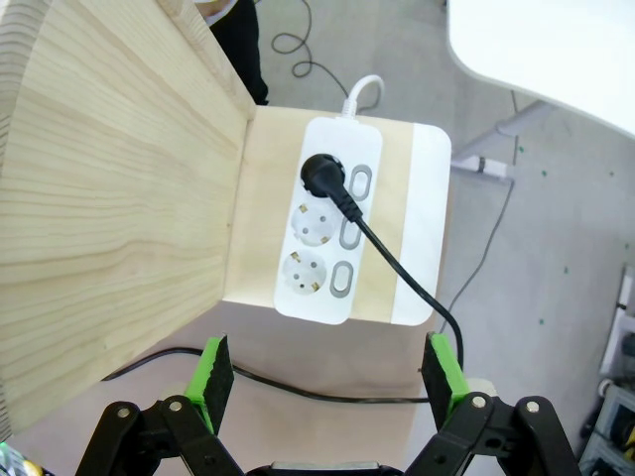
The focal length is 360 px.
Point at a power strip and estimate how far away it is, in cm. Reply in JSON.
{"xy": [322, 245], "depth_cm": 30.5}
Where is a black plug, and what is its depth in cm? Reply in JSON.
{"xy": [322, 176], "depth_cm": 25.9}
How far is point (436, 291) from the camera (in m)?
0.345
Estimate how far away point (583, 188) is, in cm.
122.9
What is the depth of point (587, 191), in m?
1.229
